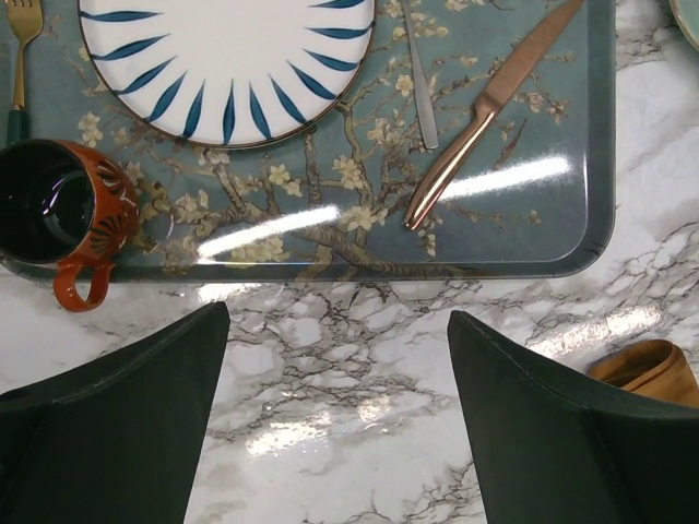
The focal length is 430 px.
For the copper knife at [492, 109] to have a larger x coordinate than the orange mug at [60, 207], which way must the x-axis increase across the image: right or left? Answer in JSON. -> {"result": "right"}
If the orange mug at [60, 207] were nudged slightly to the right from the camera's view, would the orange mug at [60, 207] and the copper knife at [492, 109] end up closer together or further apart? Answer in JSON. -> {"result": "closer together"}
